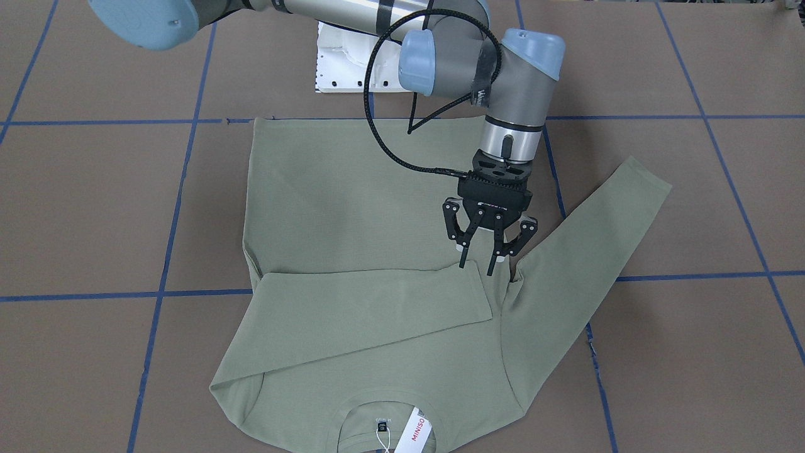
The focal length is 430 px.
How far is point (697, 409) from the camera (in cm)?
76.3
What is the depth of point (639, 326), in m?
0.821
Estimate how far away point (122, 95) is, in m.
0.998
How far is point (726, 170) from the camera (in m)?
0.979
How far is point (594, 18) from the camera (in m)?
1.178
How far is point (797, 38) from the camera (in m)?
1.176
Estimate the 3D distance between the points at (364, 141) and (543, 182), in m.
0.404
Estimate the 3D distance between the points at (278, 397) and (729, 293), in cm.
87.9
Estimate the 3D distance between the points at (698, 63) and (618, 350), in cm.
81.2
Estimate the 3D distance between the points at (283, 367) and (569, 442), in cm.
50.3
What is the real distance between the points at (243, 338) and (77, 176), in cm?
51.8
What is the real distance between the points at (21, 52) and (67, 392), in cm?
82.2
